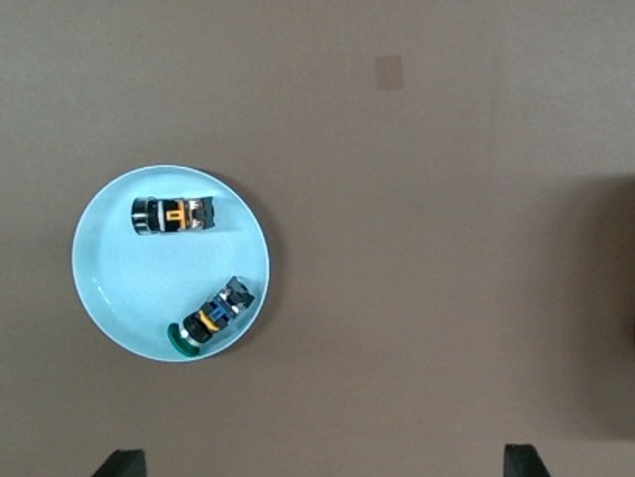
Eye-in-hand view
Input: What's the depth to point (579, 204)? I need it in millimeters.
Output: 534 mm
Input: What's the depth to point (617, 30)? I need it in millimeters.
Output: 507 mm
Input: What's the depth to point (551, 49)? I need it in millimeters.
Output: 516 mm
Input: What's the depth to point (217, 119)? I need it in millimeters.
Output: 563 mm
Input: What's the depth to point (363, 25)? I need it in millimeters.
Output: 534 mm
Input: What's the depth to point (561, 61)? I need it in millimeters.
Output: 517 mm
